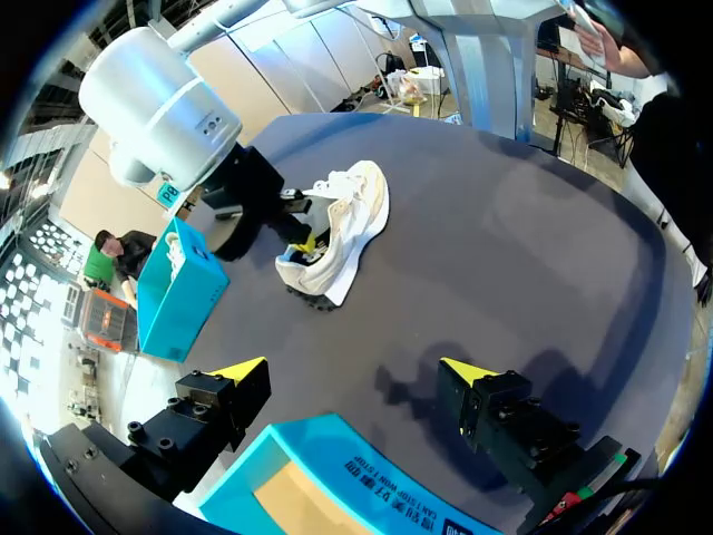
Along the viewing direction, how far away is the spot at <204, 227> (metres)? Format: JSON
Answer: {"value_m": 0.746}
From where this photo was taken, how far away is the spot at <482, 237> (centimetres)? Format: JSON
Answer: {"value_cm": 33.2}
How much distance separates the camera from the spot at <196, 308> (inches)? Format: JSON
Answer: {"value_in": 19.3}
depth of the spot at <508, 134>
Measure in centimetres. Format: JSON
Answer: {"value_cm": 62.7}
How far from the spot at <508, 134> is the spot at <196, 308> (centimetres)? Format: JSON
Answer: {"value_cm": 115.4}
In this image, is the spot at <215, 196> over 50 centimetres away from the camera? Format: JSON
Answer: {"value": false}
